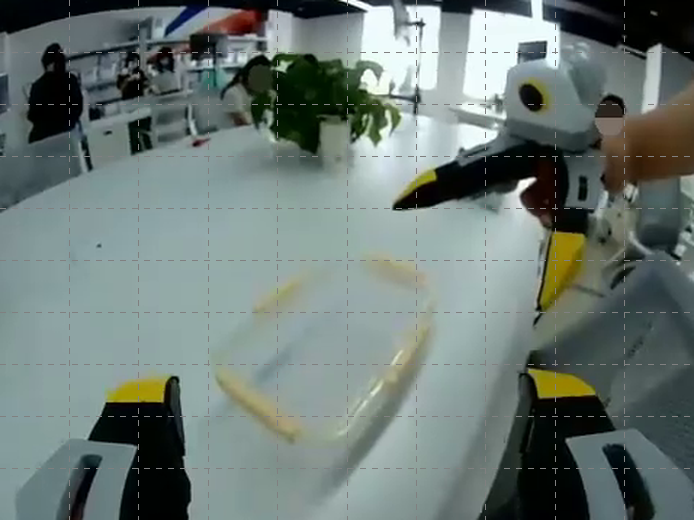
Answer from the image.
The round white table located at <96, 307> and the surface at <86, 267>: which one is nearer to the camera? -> the round white table located at <96, 307>
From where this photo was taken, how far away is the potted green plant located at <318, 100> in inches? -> 25.0 inches
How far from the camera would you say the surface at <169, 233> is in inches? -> 17.4 inches
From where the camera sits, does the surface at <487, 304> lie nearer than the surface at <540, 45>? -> yes
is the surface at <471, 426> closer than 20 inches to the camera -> yes
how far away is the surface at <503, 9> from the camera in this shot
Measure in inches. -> 133.2 inches
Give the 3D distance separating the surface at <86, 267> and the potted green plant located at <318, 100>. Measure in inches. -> 23.0 inches
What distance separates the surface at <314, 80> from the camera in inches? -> 24.8 inches
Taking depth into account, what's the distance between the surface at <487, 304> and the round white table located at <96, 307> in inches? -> 19.0 inches
